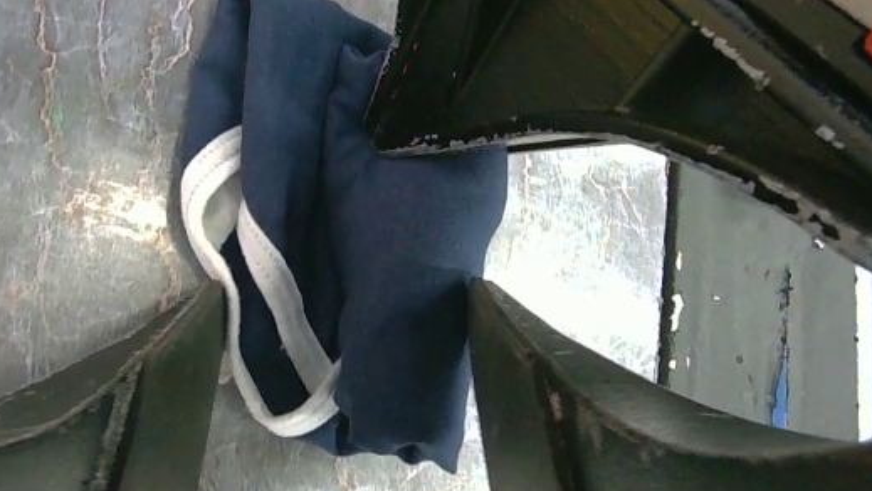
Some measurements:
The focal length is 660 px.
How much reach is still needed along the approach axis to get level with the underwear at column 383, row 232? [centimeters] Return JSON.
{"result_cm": 1.0}
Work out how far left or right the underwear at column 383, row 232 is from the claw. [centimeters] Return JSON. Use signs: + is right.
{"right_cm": 0.9}
